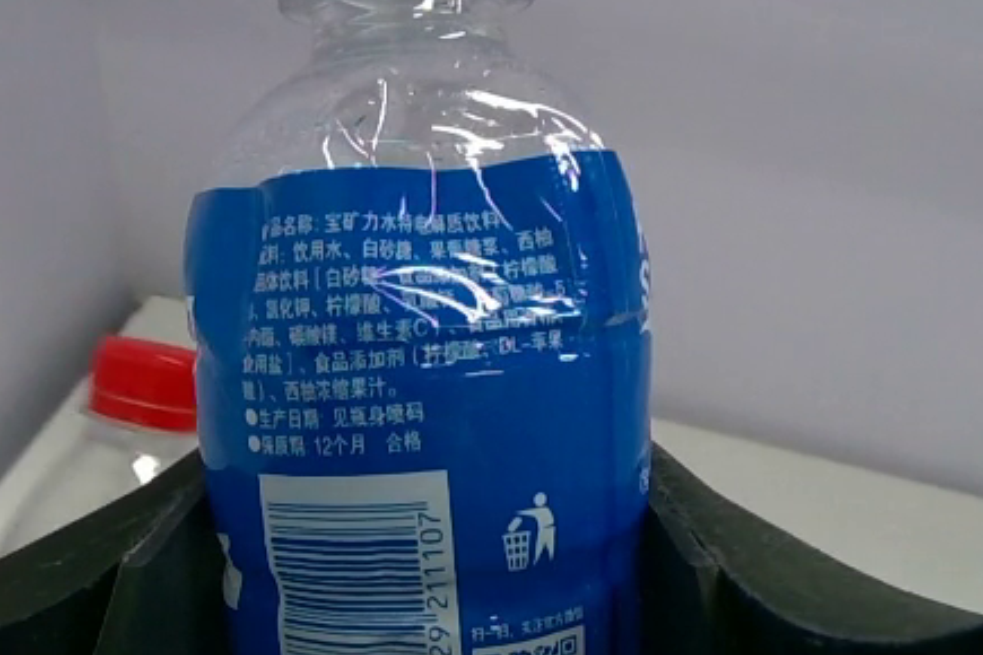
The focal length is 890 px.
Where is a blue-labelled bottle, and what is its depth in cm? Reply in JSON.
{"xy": [419, 446], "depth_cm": 9.1}
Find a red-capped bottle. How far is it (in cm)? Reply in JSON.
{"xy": [143, 387], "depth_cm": 21.7}
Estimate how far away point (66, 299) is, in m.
0.646
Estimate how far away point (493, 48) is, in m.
0.107
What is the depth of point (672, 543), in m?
0.095
